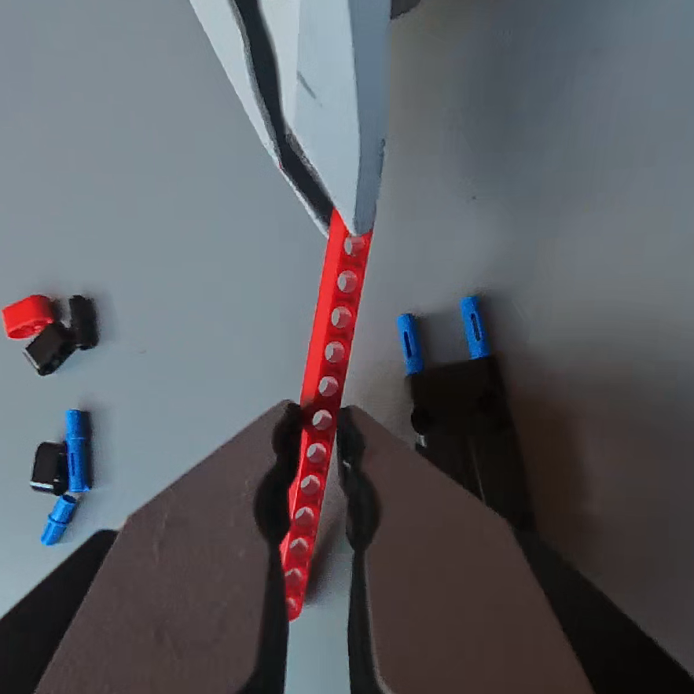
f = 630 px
- Can you tell how far the point at column 67, row 626 is from the camera? In millimetres, please. Format: JSON
- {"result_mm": 72}
- Compare the point at column 330, row 425 with the point at column 464, row 62: which one is closer to the camera? Format: JSON
- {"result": "point at column 330, row 425"}
- Nearer to camera: the point at column 51, row 163, or the point at column 678, row 342? Format: JSON
- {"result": "point at column 678, row 342"}
